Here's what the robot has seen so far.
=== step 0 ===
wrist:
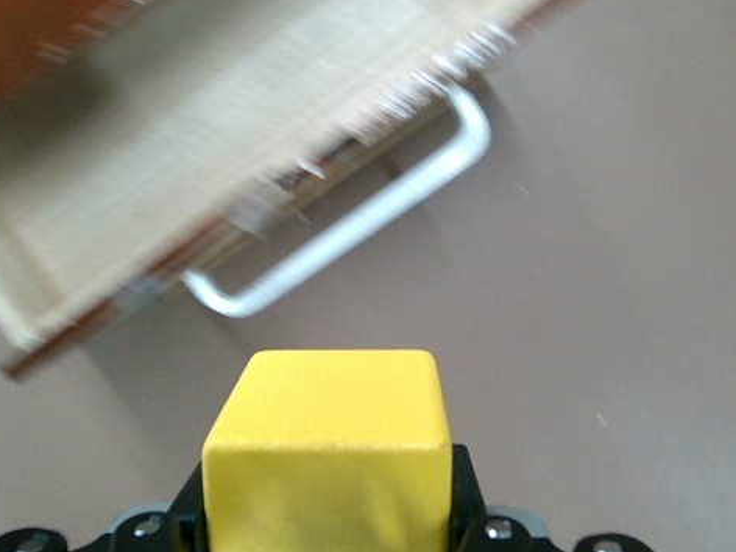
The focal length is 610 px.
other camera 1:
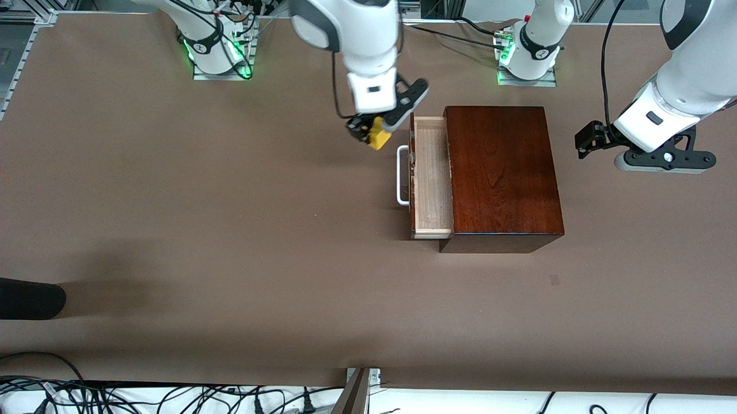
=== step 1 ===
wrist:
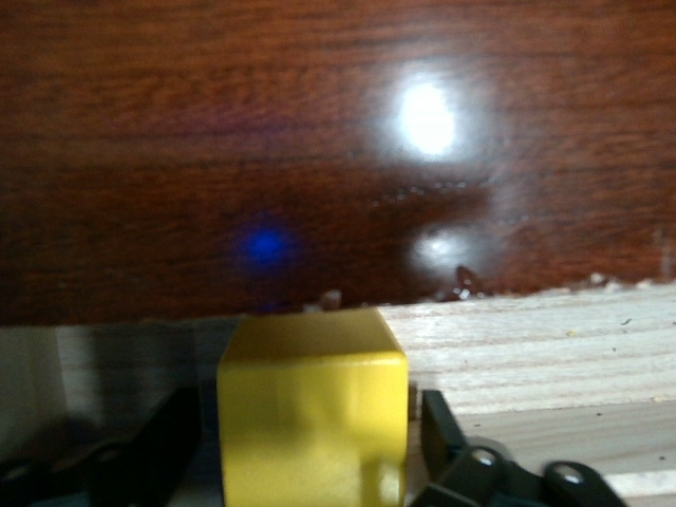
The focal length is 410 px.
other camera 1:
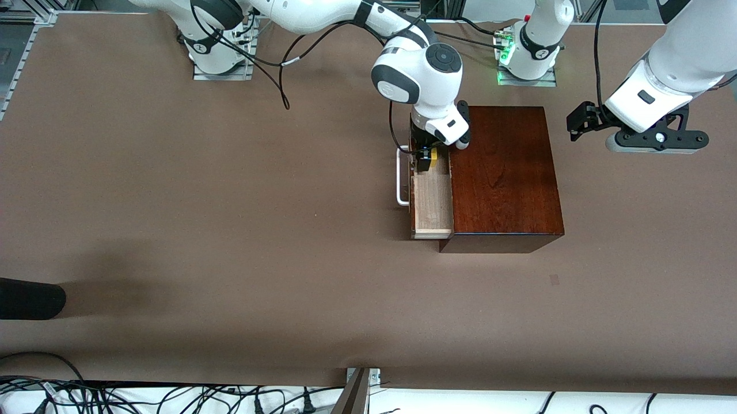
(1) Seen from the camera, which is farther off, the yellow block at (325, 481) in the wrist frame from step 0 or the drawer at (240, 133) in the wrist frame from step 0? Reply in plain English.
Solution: The drawer is deeper.
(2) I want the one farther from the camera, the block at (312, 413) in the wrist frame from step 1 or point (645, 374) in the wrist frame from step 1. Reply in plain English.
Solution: My answer is point (645, 374) in the wrist frame from step 1.
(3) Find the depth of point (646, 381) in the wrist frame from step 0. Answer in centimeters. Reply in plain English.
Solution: I'd estimate 46.7 cm.
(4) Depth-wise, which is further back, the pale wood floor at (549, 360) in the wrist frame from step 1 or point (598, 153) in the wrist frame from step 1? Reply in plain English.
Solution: the pale wood floor at (549, 360) in the wrist frame from step 1
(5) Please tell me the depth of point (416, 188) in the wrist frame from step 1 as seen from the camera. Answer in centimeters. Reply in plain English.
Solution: Depth: 6.1 cm.
